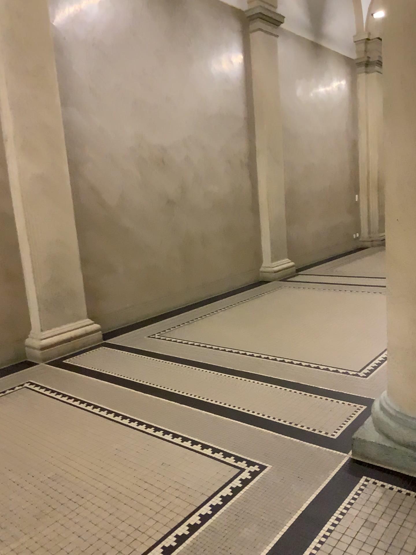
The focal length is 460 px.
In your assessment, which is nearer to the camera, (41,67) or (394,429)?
(394,429)

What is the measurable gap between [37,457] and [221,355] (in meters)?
1.93

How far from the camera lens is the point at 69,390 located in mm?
3699

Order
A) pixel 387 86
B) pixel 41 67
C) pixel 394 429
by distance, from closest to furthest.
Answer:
1. pixel 387 86
2. pixel 394 429
3. pixel 41 67

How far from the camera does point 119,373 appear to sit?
4.00 m

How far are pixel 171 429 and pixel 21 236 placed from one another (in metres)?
2.52

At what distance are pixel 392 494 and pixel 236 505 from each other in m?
0.73

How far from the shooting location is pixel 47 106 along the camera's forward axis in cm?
444

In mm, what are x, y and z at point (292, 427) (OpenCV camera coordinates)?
(524, 954, 2826)

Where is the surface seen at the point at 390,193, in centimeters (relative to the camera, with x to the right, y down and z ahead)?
(90, -38, 226)

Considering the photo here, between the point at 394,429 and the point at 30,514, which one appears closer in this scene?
the point at 30,514

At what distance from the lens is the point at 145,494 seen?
2277mm

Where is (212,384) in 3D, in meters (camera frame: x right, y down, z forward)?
(0.04, 0.88, 3.62)

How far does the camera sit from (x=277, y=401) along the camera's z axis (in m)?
3.22

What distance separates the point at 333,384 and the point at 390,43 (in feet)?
7.43

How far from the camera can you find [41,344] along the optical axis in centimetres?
444

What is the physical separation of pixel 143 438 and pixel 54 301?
2240 mm

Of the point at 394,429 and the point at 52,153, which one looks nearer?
the point at 394,429

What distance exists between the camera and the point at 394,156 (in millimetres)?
2215

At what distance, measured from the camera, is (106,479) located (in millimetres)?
2439

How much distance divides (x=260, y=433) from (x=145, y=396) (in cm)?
104

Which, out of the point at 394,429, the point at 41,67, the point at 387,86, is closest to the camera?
the point at 387,86

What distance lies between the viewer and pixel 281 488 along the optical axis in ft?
7.34
